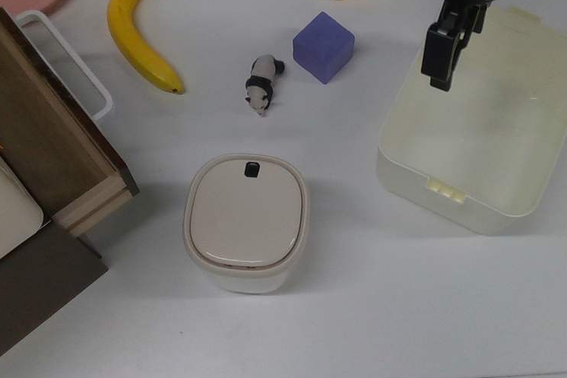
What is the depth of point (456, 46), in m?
0.667
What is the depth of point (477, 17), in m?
0.655
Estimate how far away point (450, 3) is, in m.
0.633
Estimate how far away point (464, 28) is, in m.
0.661
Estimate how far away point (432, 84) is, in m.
0.705
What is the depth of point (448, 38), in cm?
62.5
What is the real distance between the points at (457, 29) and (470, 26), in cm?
1.5
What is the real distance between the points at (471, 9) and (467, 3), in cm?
3.2
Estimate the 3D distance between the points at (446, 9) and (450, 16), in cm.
0.8
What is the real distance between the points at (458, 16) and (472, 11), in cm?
2.5
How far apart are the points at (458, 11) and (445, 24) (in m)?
0.018
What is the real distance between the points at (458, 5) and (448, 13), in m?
0.018
